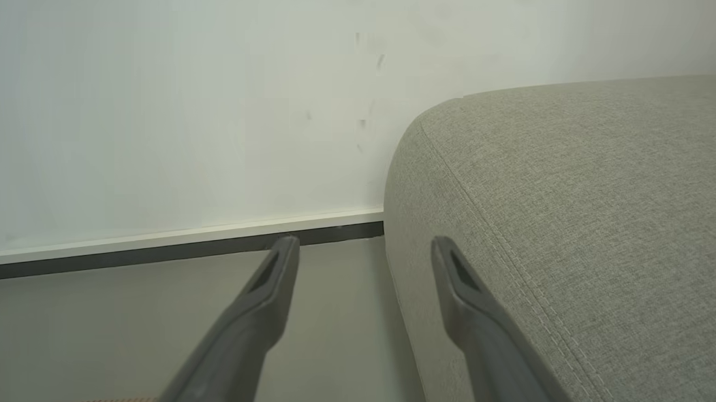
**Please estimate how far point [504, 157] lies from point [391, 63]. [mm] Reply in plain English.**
Approximately 305 mm.

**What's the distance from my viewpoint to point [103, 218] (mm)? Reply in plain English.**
The camera is 602 mm from point [103, 218].

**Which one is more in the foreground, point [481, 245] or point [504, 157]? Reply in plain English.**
Point [481, 245], I think.

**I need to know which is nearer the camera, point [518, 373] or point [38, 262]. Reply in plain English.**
point [518, 373]

